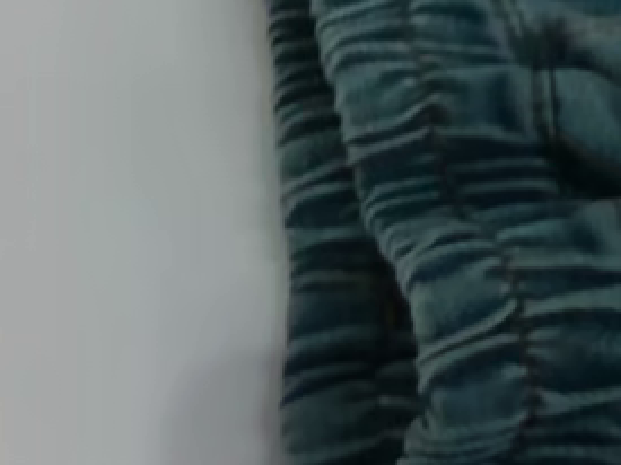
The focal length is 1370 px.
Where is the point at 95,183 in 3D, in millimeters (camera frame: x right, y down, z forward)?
(-49, -11, 313)

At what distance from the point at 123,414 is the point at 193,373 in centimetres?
1.7

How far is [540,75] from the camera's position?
30.8 centimetres

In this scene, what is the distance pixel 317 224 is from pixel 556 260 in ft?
0.225

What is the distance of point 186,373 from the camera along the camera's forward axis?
29.0 centimetres

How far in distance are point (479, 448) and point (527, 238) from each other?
0.130ft

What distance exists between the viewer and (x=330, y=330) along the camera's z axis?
29.2 centimetres

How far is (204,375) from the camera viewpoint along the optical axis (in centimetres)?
29.0

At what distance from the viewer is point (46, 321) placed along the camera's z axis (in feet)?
0.970

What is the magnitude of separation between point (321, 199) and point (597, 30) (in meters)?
0.077

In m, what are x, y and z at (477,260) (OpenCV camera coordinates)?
(0.030, 0.005, 0.251)

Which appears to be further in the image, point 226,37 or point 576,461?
point 226,37

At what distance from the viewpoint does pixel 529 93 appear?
1.003 feet

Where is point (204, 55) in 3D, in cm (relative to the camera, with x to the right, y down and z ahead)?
(-2.6, -4.3, 33.2)

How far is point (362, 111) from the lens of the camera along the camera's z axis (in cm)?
30.6

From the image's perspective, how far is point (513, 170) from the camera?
0.300m

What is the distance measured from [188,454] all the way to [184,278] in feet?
0.132

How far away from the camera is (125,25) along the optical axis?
1.101 feet

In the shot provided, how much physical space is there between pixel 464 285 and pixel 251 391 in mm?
61
